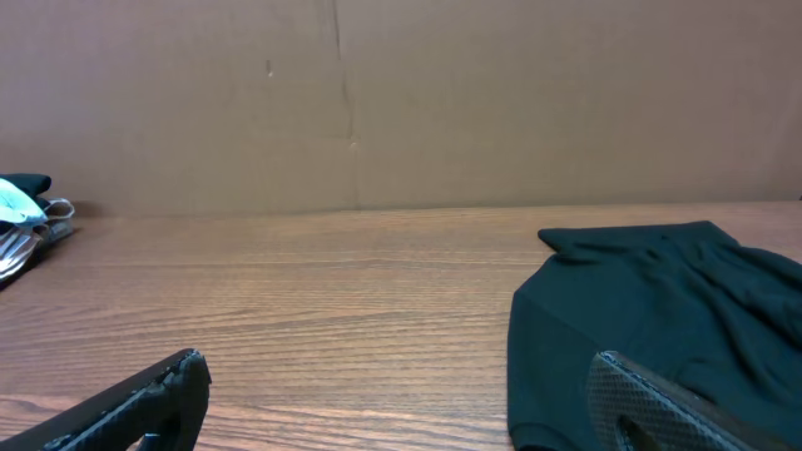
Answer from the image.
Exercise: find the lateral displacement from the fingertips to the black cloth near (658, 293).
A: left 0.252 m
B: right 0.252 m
B
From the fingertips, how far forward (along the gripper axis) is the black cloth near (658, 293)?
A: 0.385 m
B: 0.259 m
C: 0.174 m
B
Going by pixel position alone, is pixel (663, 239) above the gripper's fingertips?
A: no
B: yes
B
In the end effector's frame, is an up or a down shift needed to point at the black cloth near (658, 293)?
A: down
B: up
A
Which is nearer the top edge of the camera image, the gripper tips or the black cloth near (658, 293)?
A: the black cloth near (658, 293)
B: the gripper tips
A
